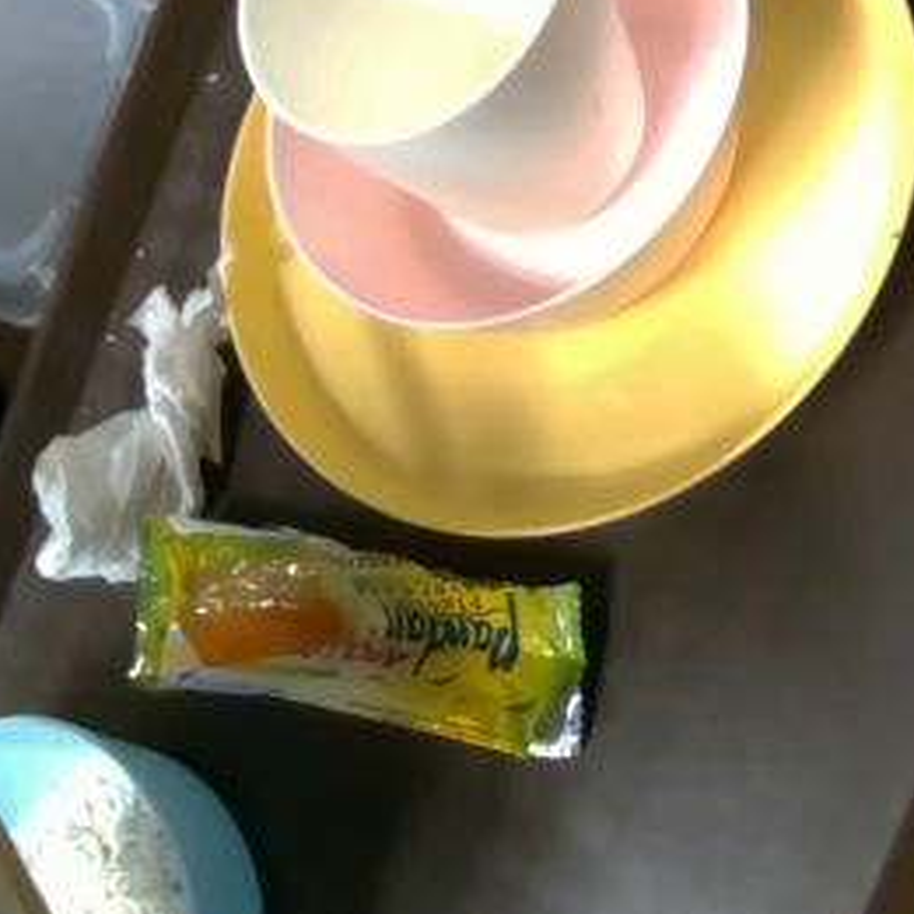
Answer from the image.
Estimate the camera's range to the white cup @ (411, 5). Give it in inches.
9.2 inches.
As seen in the photo, which lies farther from the camera: the pale pink bowl @ (667, 113) or the green-and-yellow wrapper @ (355, 632)?
The green-and-yellow wrapper.
Range to the crumpled tissue @ (131, 428)? Give it in inches.
13.0 inches.
How far is the pale pink bowl @ (667, 113) located from the crumpled tissue @ (131, 428)? Give it in inches.
6.7 inches.
Estimate how far the green-and-yellow wrapper @ (355, 632) lies from the white cup @ (411, 5) in the physical scene. Give it in inches.
6.1 inches.
The green-and-yellow wrapper @ (355, 632) width? Give it in inches.
1.7 inches.
